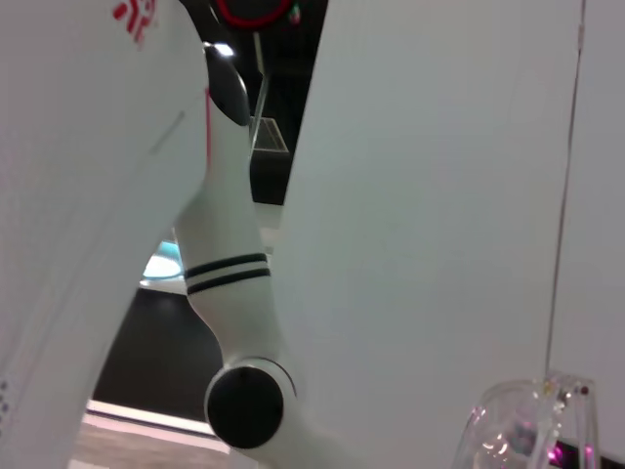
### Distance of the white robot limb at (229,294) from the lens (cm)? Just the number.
44.0

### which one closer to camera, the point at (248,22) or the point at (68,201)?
point at (68,201)

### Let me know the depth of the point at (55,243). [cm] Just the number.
23.6

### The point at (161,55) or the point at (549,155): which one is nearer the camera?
point at (161,55)

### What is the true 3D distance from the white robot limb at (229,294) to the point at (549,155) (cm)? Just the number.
49.9

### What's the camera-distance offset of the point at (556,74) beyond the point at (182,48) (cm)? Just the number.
48.0

